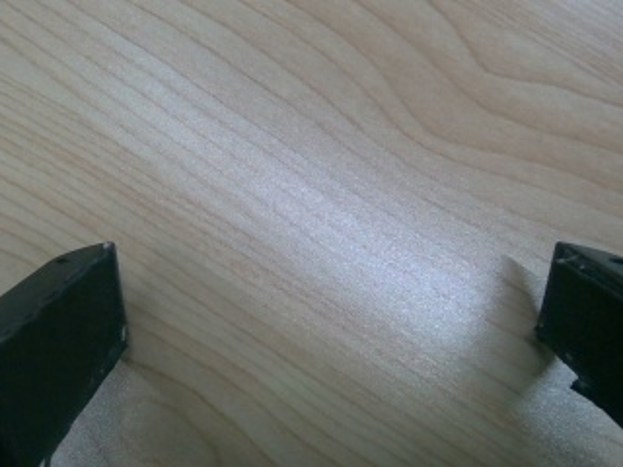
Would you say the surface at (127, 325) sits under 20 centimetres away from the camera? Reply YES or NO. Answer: YES
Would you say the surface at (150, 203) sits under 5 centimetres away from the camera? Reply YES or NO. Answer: NO
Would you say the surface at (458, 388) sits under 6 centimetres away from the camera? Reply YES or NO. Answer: NO
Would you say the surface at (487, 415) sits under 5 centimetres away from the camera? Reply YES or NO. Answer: NO
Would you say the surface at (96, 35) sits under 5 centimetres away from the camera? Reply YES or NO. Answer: NO
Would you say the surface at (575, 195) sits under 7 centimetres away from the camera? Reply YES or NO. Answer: NO
